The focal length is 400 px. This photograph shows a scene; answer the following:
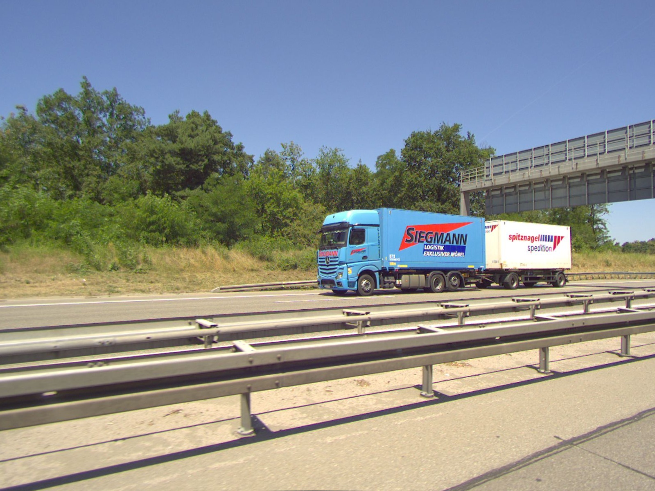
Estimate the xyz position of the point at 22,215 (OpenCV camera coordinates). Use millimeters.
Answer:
(-17719, -1695, 23009)

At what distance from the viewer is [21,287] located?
6219 mm

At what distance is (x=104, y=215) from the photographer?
89.6 feet

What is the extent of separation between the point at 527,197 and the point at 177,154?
2977cm

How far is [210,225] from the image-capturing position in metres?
32.5

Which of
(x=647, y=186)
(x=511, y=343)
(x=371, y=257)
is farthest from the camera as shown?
(x=647, y=186)

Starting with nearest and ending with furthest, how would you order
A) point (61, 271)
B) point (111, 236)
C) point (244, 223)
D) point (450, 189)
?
point (61, 271) < point (111, 236) < point (244, 223) < point (450, 189)

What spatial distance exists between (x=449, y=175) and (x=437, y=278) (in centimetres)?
3423

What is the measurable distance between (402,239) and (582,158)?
551 inches

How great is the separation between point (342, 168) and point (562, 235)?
90.5 ft

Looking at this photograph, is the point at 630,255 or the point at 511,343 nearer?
the point at 511,343

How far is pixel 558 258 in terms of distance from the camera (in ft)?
89.5

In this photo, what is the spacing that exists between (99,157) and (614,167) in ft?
133

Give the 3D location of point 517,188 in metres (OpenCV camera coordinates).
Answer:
(14.77, -4.23, 31.80)

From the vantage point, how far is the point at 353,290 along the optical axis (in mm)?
20316

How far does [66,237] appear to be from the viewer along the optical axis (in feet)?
73.6

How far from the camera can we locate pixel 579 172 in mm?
28095

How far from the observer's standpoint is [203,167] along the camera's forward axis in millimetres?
40249

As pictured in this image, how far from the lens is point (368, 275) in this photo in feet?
61.8

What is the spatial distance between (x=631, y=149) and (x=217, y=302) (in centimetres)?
2547

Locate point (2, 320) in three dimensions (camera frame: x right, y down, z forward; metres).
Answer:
(-5.00, 1.12, 6.07)

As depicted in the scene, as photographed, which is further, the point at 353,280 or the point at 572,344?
the point at 353,280

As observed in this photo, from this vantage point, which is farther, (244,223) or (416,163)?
(416,163)
